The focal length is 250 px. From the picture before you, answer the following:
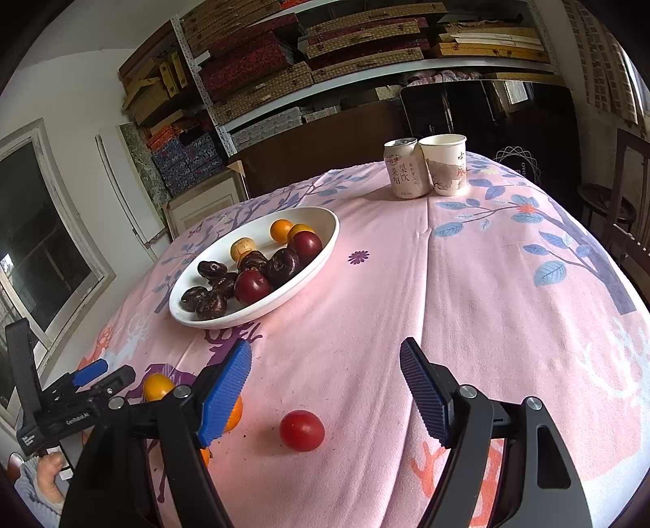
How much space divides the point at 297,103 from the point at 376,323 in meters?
1.300

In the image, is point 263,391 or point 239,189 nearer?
point 263,391

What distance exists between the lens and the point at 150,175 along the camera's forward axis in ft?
4.183

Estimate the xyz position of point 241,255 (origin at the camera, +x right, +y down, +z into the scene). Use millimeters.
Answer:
(-111, -28, 312)

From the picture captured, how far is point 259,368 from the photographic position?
0.210 meters

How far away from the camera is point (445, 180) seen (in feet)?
1.038

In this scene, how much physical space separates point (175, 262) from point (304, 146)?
2.846ft

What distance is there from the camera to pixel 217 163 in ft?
4.183

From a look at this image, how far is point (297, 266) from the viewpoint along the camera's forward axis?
0.859 feet

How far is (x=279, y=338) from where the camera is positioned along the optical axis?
0.232 meters

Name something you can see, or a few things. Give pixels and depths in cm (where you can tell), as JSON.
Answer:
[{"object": "red cherry tomato", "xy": [302, 430], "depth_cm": 12.7}, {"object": "drink can", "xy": [404, 168], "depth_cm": 33.7}, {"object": "paper cup", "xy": [445, 164], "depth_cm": 29.7}, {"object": "orange mandarin", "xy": [235, 414]}, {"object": "yellow-orange tomato", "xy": [156, 386]}, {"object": "white oval plate", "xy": [325, 243]}]

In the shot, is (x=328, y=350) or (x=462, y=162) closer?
(x=328, y=350)

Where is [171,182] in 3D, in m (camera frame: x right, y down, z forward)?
(-1.054, -0.640, 1.374)

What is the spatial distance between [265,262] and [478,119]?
2500mm

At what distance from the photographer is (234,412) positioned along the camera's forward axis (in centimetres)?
16.1

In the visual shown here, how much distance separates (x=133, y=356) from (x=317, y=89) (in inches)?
47.70

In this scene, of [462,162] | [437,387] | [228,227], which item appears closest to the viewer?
[437,387]

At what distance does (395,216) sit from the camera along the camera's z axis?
1.107ft
